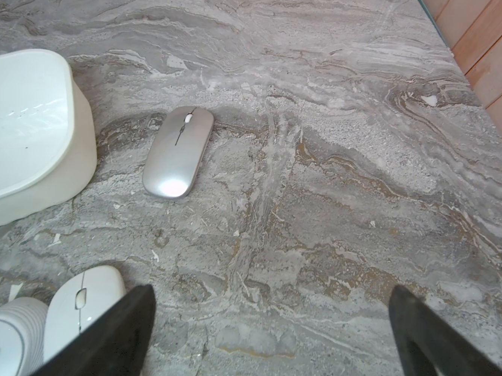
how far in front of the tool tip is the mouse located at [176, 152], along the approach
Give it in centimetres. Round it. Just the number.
19
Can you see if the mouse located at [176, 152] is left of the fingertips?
yes
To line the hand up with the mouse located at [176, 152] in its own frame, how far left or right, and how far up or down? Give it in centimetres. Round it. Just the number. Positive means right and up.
-11, -3
